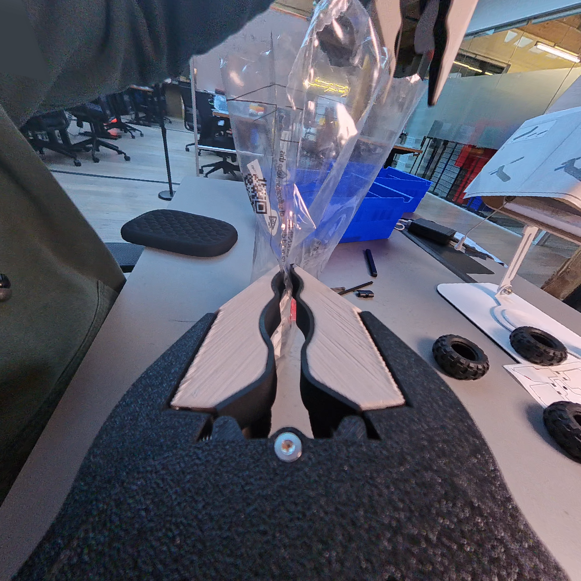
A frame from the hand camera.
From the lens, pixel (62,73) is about 24.3 centimeters away.
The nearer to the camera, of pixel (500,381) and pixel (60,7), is pixel (60,7).
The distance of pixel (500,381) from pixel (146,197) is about 284.4 centimeters.
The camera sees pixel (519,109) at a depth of 343.7 centimeters.
